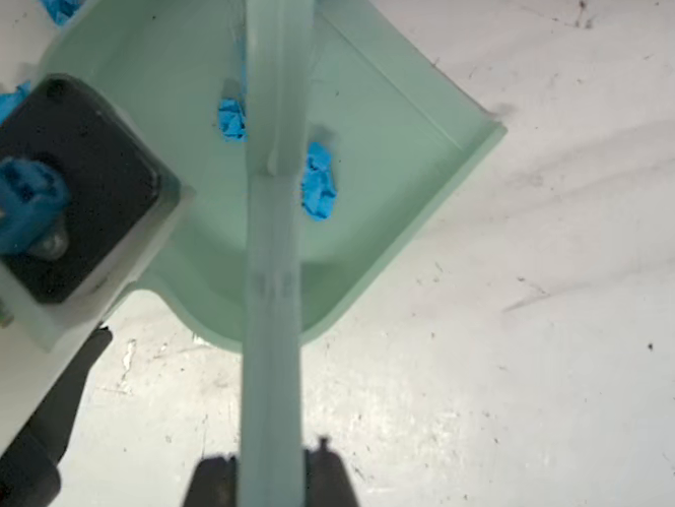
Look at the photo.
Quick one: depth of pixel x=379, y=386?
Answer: 288 mm
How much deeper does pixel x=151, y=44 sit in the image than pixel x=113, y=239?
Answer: 142 mm
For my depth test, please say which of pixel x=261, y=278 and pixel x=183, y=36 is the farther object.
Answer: pixel x=183, y=36
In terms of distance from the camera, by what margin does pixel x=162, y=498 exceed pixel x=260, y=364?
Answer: 215 mm
